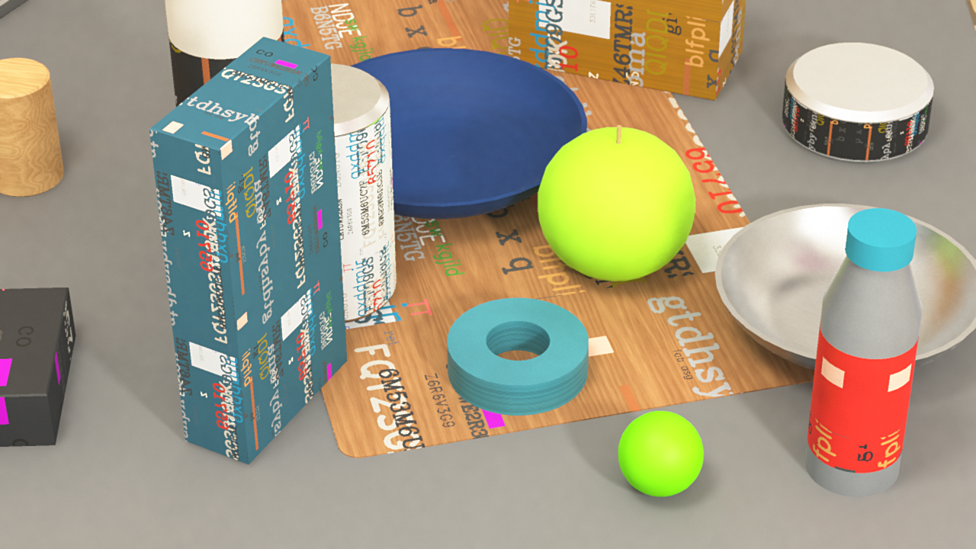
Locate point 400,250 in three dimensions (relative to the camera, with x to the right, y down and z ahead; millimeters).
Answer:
(-47, -13, 1172)

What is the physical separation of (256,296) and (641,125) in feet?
1.170

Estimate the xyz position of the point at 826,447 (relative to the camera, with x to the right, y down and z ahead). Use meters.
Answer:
(0.157, 0.081, 1.004)

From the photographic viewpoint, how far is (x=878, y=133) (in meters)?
1.222

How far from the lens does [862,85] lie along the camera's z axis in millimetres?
1241

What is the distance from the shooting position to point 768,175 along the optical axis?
1.230 meters

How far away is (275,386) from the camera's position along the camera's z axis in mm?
1032

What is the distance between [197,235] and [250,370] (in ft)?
0.258

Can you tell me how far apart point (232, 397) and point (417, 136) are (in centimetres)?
29.2

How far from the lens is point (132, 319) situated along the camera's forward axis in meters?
1.125

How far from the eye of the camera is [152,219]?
1.197 metres

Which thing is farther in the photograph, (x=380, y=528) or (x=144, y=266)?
(x=144, y=266)

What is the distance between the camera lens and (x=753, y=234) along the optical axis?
113.5 cm

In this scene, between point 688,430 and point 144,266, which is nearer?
point 688,430

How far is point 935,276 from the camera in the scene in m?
1.125

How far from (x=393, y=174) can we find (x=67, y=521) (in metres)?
0.314

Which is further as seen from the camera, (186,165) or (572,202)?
(572,202)
